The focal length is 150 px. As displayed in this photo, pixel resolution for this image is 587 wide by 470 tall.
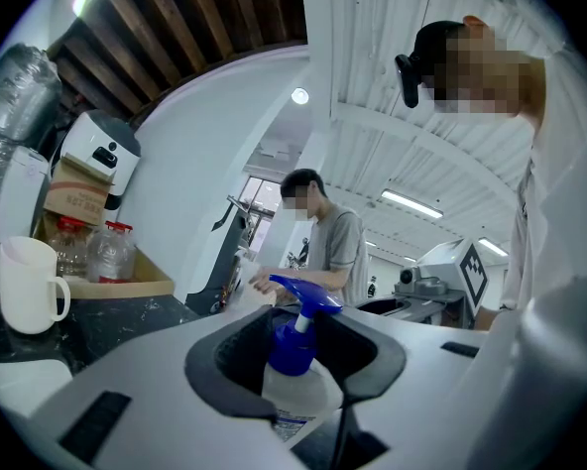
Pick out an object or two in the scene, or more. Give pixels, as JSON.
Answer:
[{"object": "blue pump", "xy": [295, 372]}]

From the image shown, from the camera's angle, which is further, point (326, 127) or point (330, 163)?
point (330, 163)

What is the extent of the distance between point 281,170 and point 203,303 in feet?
17.503

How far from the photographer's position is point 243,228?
1.391m

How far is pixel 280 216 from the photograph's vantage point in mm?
1469

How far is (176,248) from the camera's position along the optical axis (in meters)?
0.590

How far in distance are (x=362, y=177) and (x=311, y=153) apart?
4.716ft

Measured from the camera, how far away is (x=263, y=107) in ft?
2.418

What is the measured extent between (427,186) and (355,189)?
141.3 centimetres

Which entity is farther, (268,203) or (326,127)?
(268,203)

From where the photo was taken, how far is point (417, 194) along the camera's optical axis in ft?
7.346

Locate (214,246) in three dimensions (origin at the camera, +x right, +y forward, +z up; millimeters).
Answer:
(-606, 1072, -89)

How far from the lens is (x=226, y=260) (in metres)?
1.258

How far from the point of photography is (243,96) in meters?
0.803

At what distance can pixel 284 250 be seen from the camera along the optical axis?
1391 mm

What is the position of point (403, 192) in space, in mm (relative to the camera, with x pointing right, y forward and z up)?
(2056, 2393, 785)

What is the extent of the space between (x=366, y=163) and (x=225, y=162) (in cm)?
227.0

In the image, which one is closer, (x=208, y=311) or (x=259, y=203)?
(x=208, y=311)
